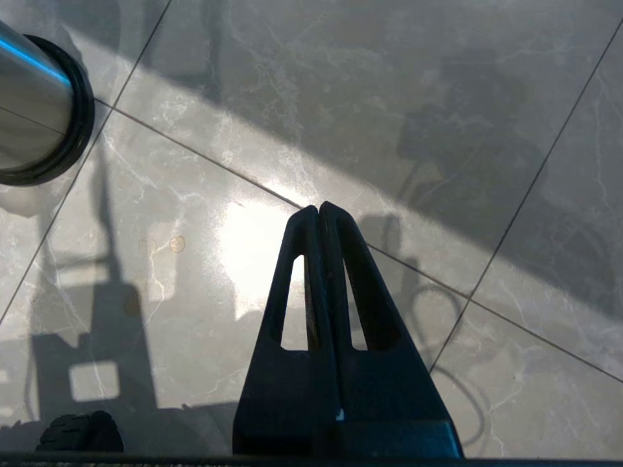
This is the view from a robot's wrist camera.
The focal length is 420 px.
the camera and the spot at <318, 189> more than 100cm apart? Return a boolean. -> false
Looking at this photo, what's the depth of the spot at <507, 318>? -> 59.2cm
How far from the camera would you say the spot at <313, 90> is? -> 60.0cm
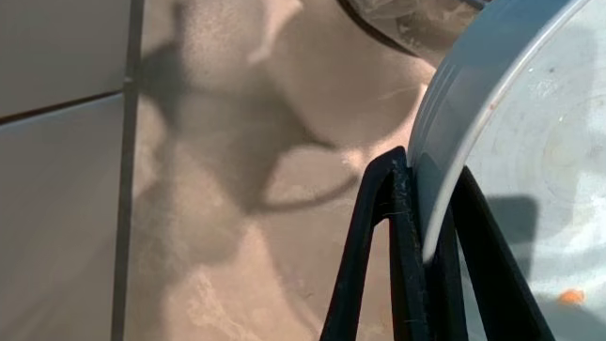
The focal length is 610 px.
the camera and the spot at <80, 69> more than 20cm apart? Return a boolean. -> true
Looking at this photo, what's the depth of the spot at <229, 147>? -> 57.7cm
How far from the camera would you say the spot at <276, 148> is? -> 57.7cm
